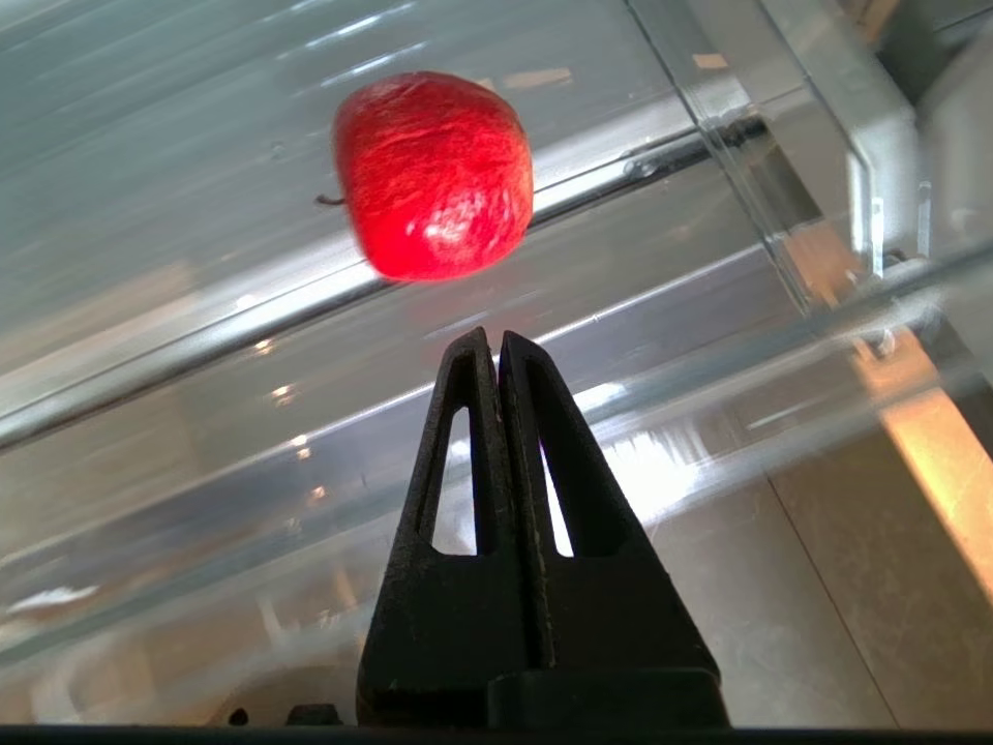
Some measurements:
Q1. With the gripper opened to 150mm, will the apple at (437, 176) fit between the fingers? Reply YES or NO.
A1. YES.

